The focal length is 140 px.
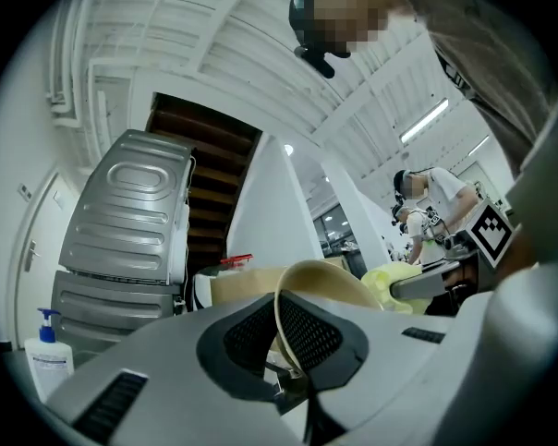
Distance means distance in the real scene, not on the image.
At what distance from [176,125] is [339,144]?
222.4 centimetres

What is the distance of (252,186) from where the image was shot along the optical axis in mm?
1712

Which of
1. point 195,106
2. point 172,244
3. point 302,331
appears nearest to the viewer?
point 302,331

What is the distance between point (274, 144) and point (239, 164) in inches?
18.83

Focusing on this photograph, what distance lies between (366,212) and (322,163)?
972 millimetres

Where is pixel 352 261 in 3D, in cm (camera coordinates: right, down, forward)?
(80.5, 43.0, 140.4)

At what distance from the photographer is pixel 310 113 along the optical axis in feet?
4.782

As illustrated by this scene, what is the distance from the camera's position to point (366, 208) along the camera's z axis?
143.5 centimetres

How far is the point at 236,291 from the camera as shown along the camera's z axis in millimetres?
444

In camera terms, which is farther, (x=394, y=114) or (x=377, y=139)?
(x=377, y=139)

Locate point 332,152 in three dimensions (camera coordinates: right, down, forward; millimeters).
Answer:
(775, -1025, 1832)

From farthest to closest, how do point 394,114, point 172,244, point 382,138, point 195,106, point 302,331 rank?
point 382,138, point 394,114, point 195,106, point 172,244, point 302,331

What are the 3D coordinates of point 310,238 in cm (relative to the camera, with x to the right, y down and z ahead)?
(21.8, 10.8, 94.0)

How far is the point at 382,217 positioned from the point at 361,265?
3.595 metres

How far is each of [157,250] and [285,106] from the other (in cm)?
180.5

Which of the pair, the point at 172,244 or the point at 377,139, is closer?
the point at 172,244

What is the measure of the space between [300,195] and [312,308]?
109.5cm

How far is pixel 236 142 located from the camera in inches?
56.34

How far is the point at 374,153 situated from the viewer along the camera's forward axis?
221.4 centimetres

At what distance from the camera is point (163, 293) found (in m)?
0.379

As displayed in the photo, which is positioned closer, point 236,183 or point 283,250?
point 283,250

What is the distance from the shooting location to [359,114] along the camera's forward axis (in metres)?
1.510

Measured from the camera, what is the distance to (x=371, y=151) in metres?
2.172
